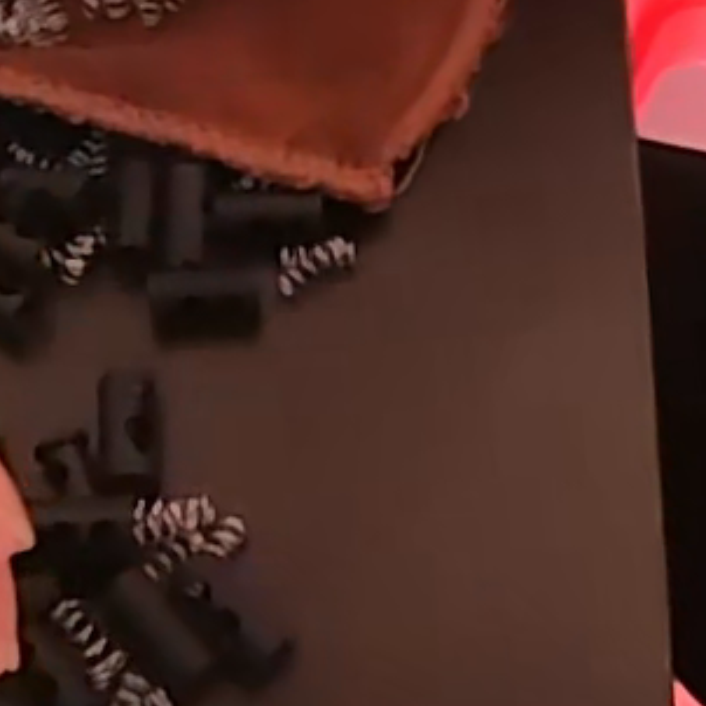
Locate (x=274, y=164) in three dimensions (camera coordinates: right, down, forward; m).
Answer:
(-0.013, -0.031, 0.220)

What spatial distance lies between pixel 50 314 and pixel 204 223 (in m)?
0.03

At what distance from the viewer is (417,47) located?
0.24 m

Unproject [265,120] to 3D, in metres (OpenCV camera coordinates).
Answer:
(-0.015, -0.040, 0.225)

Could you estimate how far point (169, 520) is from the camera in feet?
0.65

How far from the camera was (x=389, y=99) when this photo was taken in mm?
231

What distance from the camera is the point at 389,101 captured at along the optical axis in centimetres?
23.1

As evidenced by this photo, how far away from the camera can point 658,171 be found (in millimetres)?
502

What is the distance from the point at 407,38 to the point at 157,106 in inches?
1.90

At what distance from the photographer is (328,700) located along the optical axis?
388mm

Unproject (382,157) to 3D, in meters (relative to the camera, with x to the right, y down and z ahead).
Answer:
(0.005, -0.033, 0.225)

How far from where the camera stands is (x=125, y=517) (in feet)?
0.62

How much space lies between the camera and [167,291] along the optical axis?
212 millimetres

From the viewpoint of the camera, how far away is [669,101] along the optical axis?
3.667ft

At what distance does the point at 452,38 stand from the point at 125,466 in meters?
0.10
